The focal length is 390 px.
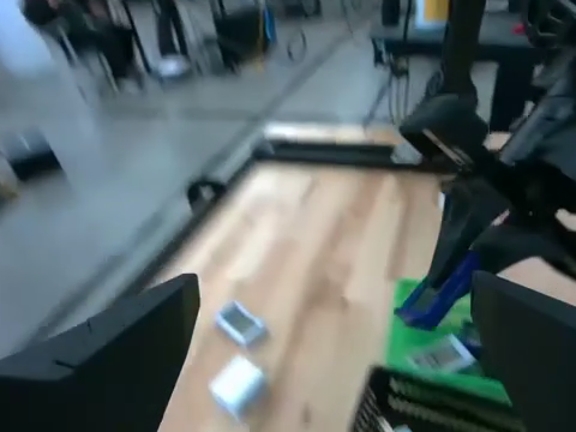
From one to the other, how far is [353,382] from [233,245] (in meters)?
0.286

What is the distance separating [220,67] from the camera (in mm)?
4522

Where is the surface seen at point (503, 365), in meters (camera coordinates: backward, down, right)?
(-0.090, 0.036, 0.051)

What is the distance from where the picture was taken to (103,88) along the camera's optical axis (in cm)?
452.1

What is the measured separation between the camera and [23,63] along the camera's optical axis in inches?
182.56

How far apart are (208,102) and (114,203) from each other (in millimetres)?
1668

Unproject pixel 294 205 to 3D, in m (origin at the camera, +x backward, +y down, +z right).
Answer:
(-0.667, -0.017, 0.012)

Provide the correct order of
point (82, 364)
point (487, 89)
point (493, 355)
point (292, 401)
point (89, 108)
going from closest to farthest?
point (82, 364), point (493, 355), point (292, 401), point (487, 89), point (89, 108)

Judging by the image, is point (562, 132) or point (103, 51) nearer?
point (562, 132)

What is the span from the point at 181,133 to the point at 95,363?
328.4 cm

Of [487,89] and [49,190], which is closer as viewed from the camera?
[487,89]

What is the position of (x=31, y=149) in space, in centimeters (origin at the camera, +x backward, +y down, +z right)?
(-283.8, -47.9, -184.1)

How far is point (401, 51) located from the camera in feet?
3.312

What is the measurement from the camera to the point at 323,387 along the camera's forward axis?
39.5 centimetres

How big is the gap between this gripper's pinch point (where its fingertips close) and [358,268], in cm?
43.0

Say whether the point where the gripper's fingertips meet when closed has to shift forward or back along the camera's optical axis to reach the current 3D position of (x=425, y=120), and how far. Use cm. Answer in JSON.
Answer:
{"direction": "forward", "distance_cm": 13.3}

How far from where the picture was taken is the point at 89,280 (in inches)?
73.67

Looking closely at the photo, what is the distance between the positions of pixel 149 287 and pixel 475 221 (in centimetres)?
44.9

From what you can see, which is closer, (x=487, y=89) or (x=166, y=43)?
(x=487, y=89)

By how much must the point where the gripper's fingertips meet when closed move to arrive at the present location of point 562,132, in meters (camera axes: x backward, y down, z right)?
(-0.130, -0.073, 0.160)

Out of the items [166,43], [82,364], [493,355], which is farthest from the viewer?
[166,43]

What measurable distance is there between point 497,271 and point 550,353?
0.696ft

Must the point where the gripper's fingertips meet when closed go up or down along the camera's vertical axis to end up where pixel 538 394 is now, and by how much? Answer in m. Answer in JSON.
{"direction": "down", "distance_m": 0.017}

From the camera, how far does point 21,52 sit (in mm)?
4574

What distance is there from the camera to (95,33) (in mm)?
3953

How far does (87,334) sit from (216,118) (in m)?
3.429

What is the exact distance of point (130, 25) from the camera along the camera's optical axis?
163.57 inches
